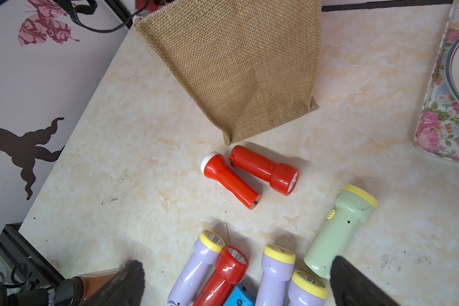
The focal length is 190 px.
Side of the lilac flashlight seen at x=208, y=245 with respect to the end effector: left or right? Left.
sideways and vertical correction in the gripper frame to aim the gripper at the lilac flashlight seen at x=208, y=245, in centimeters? Left: 4.6 cm, down: 15.6 cm.
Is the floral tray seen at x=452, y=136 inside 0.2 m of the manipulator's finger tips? Nope.
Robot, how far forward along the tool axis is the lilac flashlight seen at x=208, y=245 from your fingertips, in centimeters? About 15.1 cm.
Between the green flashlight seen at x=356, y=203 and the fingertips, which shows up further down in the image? The fingertips.
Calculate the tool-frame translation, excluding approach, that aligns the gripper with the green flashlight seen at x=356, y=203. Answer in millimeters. Right: 158 mm, down: 73 mm.
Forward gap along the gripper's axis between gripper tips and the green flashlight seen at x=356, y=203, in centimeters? About 14.3 cm.
